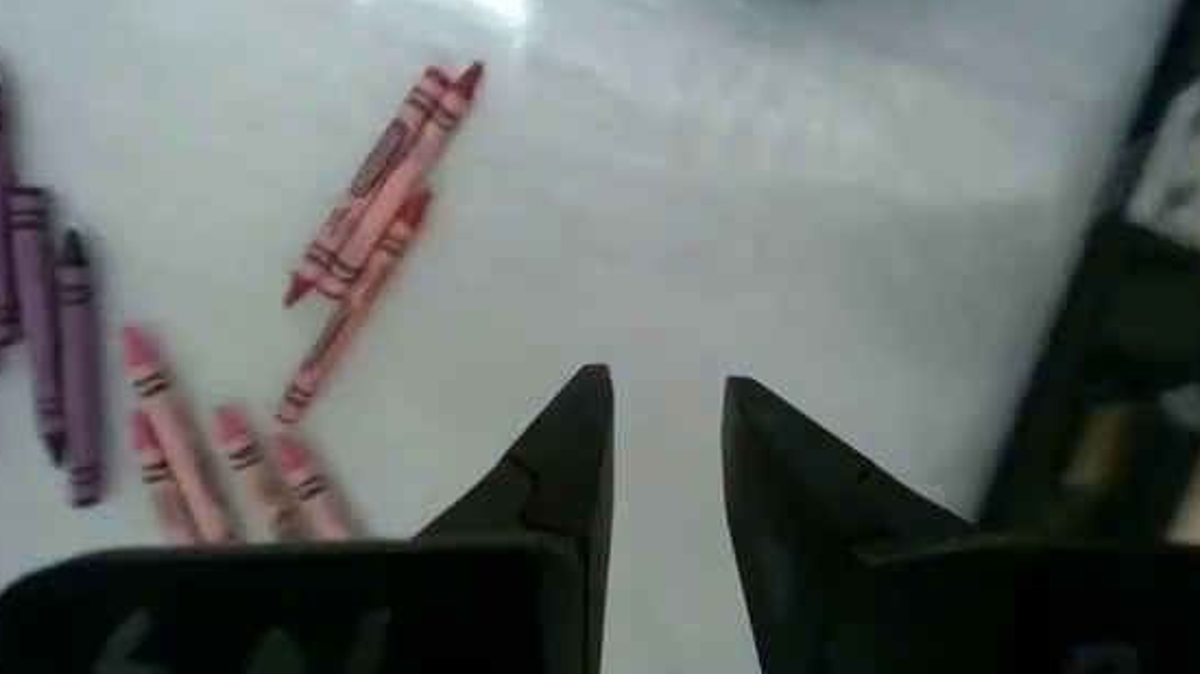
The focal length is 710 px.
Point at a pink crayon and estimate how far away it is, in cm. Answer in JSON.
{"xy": [424, 97], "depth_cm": 23.1}
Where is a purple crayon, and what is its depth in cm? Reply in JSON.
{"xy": [31, 241], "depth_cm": 22.1}
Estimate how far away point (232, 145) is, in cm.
23.0
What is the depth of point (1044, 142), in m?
0.238
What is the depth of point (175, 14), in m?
0.226
